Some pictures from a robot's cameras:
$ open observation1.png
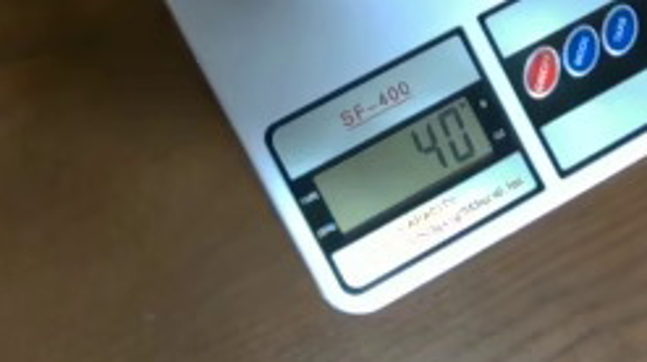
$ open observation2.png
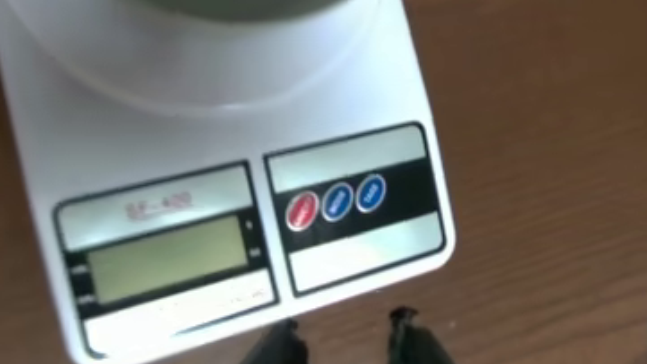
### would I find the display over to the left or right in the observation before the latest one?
right

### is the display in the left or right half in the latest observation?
left

